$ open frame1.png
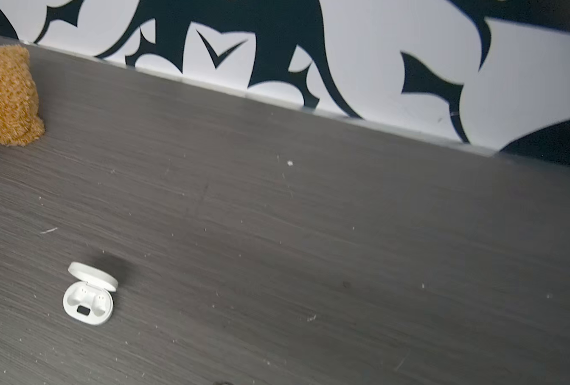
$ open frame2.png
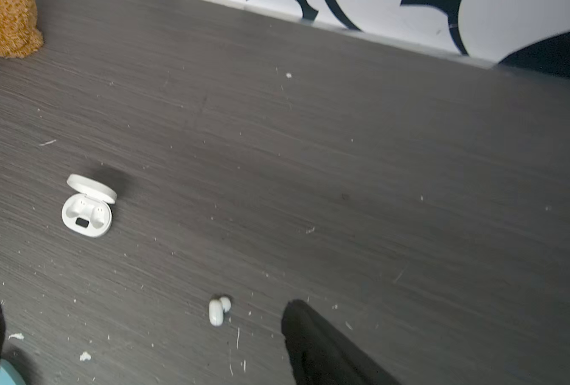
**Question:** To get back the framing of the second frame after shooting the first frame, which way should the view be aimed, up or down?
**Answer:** down

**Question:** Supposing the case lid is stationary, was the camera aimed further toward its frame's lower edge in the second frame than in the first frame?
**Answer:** yes

